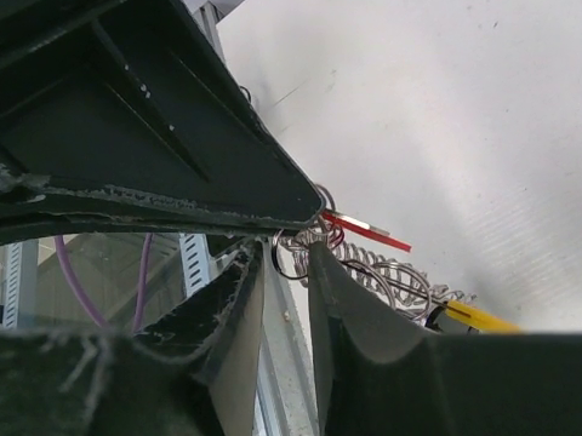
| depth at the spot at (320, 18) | 53.6 cm. |
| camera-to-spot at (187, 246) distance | 54.4 cm. |
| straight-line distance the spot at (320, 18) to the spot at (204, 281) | 32.6 cm. |
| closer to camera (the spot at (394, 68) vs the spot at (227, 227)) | The spot at (227, 227). |
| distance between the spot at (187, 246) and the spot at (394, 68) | 29.8 cm. |
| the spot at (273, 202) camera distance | 13.4 cm. |
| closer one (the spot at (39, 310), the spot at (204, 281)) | The spot at (204, 281). |
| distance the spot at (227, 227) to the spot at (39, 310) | 70.2 cm. |
